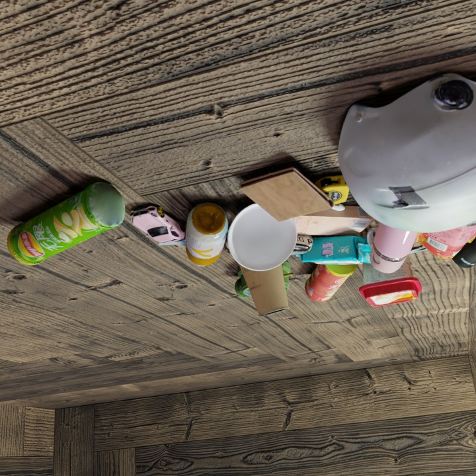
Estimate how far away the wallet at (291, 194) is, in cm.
92.0
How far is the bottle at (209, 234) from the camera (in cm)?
104.9
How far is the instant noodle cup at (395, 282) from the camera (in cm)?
121.8
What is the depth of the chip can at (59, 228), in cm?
93.4
